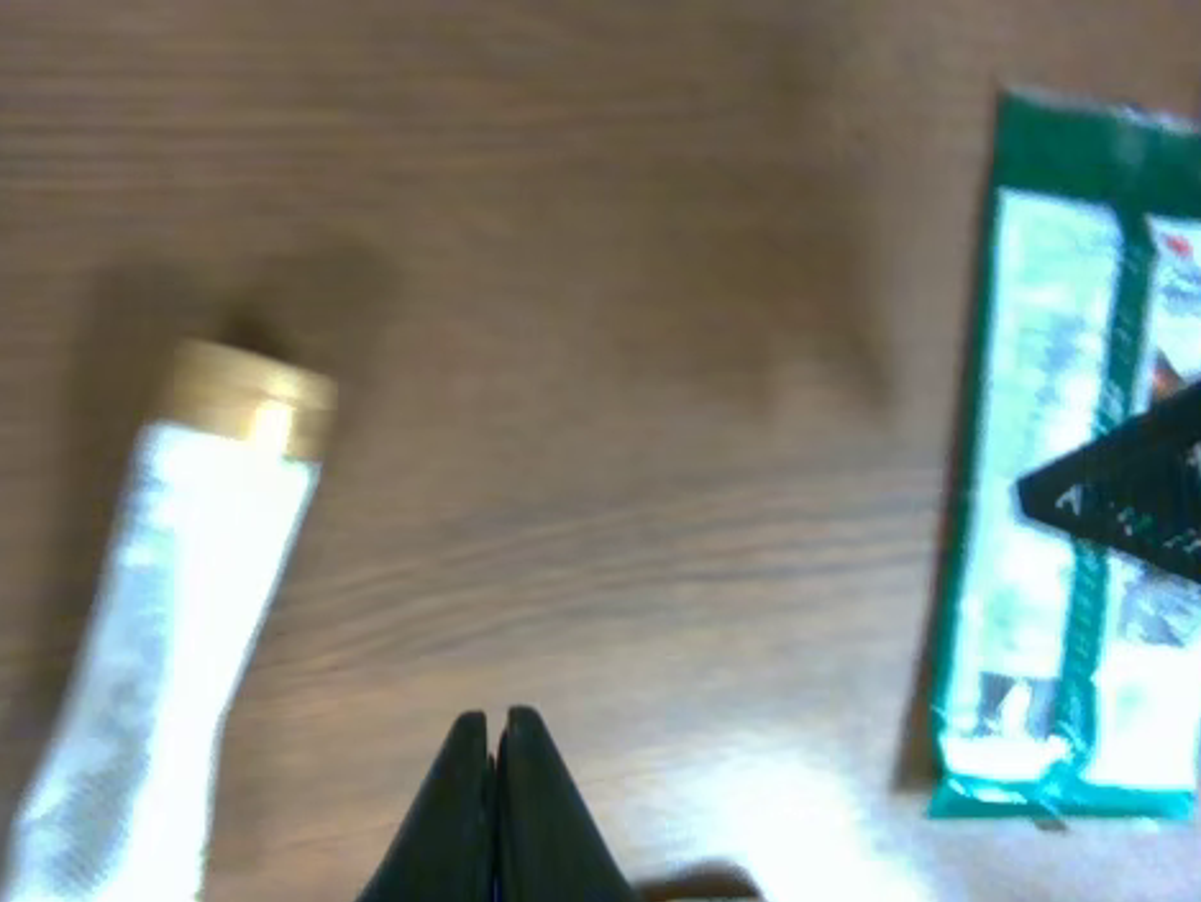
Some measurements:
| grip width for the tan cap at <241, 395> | 24 millimeters |
